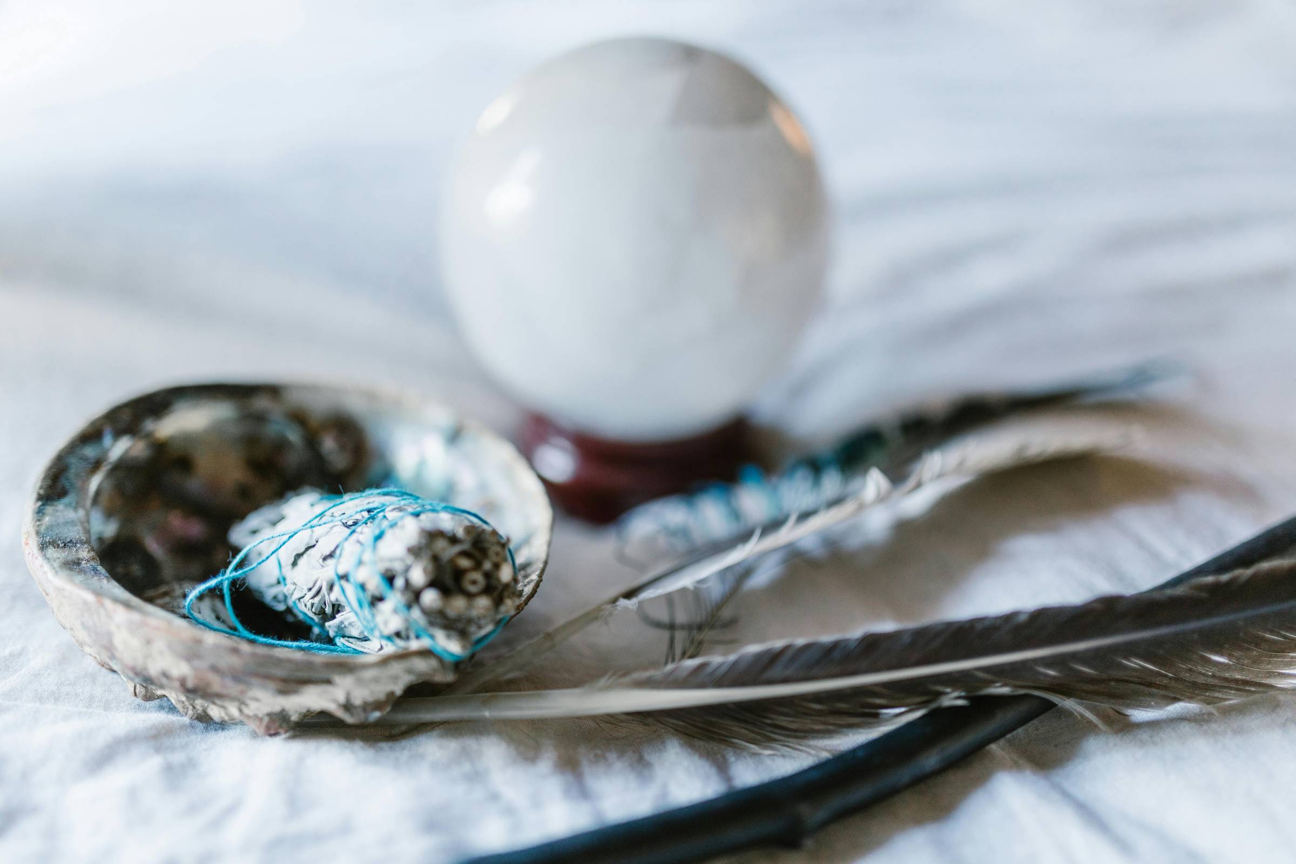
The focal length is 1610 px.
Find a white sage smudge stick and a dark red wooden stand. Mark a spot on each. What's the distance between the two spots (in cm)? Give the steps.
White sage smudge stick: at (380, 570), depth ≈ 34.2 cm
Dark red wooden stand: at (626, 466), depth ≈ 49.2 cm
Difference across the image ≈ 5.4 cm
Depth difference = 49.2 − 34.2 = 15.0 cm
Total distance = √(difference across the image² + depth difference²) = √(5.4² + 15.0²) = 15.9 cm
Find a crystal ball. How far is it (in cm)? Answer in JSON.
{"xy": [635, 237], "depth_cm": 42.4}
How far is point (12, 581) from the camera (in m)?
0.401
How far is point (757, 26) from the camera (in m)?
0.611
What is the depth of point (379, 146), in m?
0.578
